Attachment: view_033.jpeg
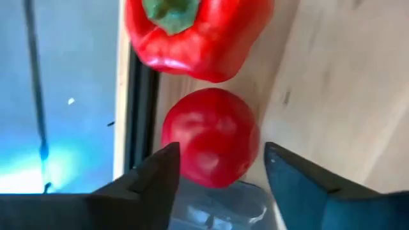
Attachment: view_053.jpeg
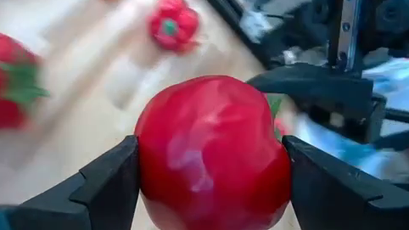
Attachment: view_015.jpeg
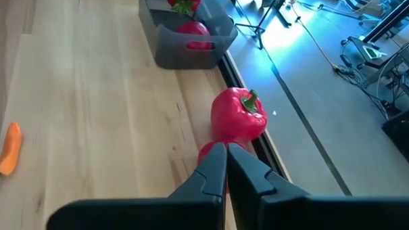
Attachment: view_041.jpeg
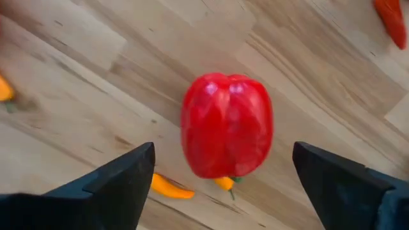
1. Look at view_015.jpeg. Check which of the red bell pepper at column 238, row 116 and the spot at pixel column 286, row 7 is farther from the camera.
The spot at pixel column 286, row 7.
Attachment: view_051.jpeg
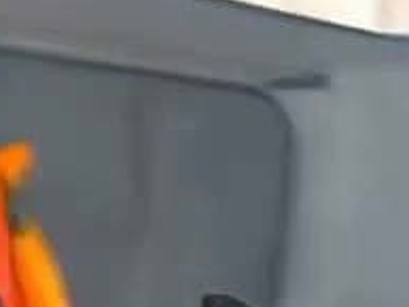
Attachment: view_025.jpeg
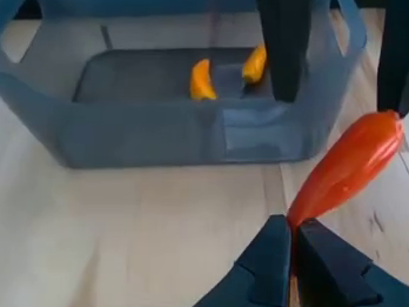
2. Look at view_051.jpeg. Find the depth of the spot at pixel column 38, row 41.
Approximately 17.0 centimeters.
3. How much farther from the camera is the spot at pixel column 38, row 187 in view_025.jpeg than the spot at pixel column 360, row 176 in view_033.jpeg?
8.5 centimeters.
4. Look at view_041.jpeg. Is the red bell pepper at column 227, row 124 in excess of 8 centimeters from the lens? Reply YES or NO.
YES.
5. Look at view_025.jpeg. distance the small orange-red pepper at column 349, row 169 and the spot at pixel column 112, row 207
Approximately 16.0 centimeters.
